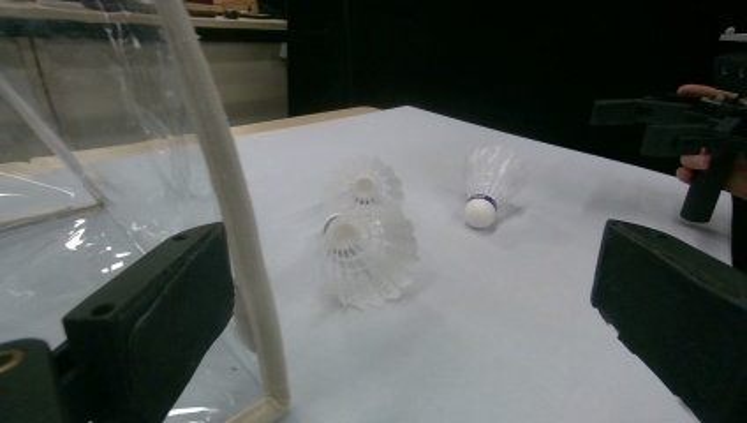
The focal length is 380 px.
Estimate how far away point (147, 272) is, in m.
0.065
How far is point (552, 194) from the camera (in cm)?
41.2
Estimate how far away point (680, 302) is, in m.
0.066
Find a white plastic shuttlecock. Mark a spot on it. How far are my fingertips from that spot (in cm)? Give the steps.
Where the fingertips would meet: at (408, 233), depth ≈ 11.2 cm
White plastic shuttlecock: at (494, 166), depth ≈ 34.6 cm
Ahead = object depth - fingertip depth = 34.6 - 11.2 = 23.4 cm
Right of the fingertips ≈ 10.0 cm
Down from the fingertips ≈ -4.7 cm
Distance = √(ahead² + right² + down²) = √(23.4² + 10.0² + (-4.7)²) = 25.9 cm
